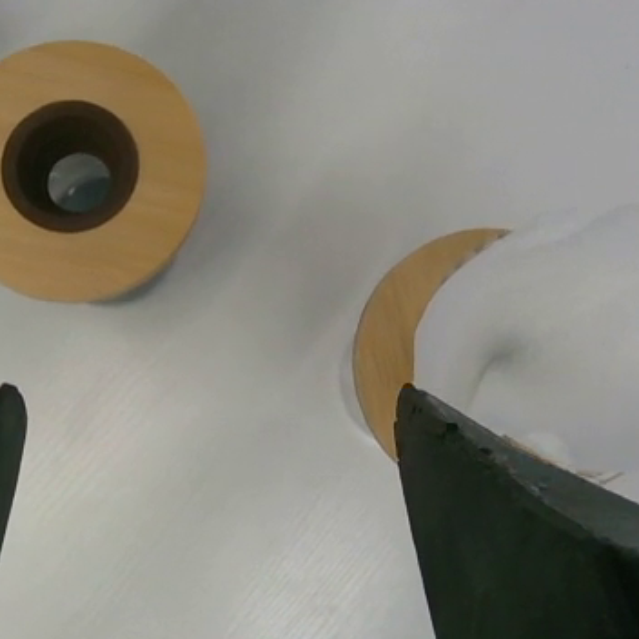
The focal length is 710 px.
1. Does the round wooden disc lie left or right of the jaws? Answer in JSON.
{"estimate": "right"}
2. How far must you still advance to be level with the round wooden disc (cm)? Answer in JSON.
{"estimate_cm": 10.4}
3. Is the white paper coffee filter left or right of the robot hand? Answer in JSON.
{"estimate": "right"}
